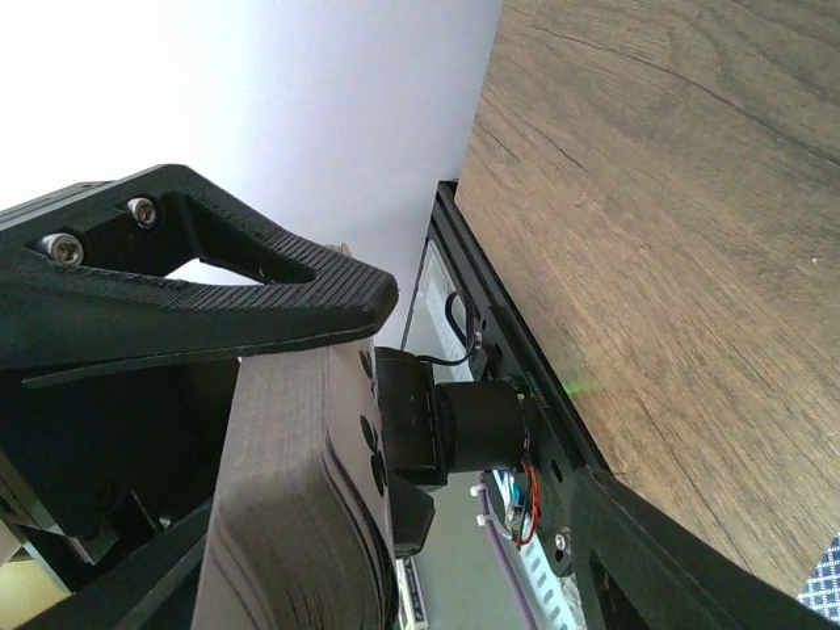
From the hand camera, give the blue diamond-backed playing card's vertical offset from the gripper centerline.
Nudge it 7.8 centimeters down.
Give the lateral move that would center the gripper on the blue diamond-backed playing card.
My estimate is 12.6 centimeters to the right.
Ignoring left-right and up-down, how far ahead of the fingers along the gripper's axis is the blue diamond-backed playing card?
3.9 centimeters or so.
